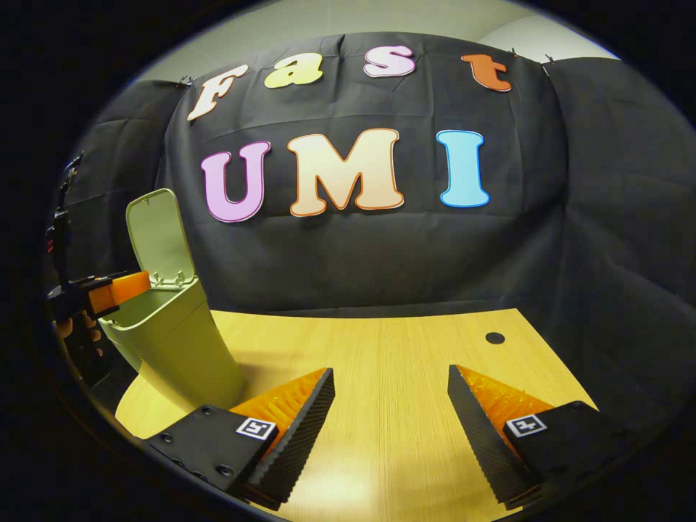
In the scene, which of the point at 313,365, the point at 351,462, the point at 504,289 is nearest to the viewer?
the point at 351,462

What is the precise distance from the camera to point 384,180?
649 mm

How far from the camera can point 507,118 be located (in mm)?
501

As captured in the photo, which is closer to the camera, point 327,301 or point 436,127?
point 436,127

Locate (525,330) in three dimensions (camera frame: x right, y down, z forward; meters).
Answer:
(0.494, 0.214, 0.506)

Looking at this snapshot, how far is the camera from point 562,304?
2.031 ft

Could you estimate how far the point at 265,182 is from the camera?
27.05 inches

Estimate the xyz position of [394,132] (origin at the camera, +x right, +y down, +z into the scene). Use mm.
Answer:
(114, -428, 593)

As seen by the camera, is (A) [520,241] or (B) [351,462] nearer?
(B) [351,462]

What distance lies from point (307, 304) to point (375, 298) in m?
0.243

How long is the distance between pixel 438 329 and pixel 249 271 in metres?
0.665

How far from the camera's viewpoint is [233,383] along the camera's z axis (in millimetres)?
413

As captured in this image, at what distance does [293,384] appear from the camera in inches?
4.44

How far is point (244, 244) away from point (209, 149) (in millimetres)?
429

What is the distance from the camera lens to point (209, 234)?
776 millimetres

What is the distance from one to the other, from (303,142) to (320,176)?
0.139 meters

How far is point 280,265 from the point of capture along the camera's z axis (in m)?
0.790

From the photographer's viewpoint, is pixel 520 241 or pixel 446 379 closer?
pixel 446 379

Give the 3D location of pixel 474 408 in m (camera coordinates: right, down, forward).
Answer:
(0.058, 0.079, 0.081)

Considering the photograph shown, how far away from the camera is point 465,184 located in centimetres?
61.6

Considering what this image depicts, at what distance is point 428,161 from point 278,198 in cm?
46.4

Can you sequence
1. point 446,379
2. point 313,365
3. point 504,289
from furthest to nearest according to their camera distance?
point 504,289 → point 313,365 → point 446,379

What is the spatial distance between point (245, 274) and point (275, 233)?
0.712 feet
